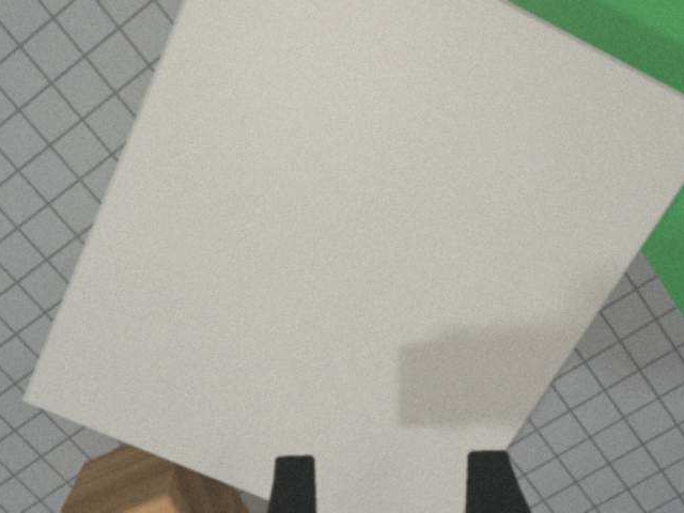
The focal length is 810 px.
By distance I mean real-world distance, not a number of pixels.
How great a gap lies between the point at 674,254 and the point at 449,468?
77 mm

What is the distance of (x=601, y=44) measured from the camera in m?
0.18

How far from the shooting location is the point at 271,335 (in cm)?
17.8

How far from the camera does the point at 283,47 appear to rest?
156 millimetres

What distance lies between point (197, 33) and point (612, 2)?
3.64 inches

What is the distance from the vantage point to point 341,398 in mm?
184

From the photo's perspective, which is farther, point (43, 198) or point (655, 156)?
point (43, 198)

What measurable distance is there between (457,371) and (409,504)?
37 millimetres

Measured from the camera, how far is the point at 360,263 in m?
0.17

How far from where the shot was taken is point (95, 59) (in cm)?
18.4

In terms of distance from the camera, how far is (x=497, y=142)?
16.3 cm

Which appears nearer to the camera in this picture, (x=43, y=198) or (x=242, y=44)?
(x=242, y=44)

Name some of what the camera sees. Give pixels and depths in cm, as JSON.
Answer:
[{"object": "box", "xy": [359, 241], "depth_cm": 17.1}]

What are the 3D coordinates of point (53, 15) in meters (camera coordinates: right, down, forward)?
(-0.064, -0.054, 0.181)

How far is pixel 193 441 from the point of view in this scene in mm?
188

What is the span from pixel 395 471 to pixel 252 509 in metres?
0.06

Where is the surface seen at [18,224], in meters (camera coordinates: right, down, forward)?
(-0.079, -0.008, 0.198)
